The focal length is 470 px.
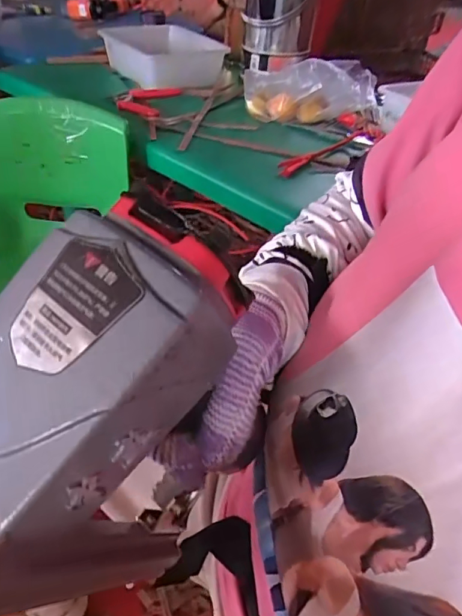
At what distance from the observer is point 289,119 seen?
876 millimetres

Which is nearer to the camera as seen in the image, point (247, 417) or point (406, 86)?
point (247, 417)

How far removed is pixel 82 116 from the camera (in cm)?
76.4

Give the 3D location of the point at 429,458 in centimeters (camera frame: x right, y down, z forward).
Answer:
(7.5, 5.7, 18.1)

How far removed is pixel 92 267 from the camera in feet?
0.43

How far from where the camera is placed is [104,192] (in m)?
0.91

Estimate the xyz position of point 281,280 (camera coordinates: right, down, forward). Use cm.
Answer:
(2.9, -1.6, 27.3)

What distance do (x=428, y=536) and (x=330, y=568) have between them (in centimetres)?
4.9

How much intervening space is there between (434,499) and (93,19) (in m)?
1.59

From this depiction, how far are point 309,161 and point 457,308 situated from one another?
1.984 feet

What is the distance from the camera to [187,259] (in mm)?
137

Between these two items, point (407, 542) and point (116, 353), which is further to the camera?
point (407, 542)

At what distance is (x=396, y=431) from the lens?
195 millimetres

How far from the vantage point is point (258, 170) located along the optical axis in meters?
0.72

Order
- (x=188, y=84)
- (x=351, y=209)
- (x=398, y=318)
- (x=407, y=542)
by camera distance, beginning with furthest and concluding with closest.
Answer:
(x=188, y=84) → (x=351, y=209) → (x=398, y=318) → (x=407, y=542)

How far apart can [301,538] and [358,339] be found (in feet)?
0.32

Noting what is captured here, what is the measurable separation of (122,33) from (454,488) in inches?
44.84

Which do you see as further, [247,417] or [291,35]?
[291,35]

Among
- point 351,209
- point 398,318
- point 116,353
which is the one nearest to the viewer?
point 116,353

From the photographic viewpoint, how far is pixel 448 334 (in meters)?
0.18

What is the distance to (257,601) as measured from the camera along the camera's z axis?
0.964 feet

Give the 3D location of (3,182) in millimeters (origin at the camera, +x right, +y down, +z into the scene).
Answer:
(-414, -228, 837)

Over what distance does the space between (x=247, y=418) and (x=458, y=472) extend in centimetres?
8.2
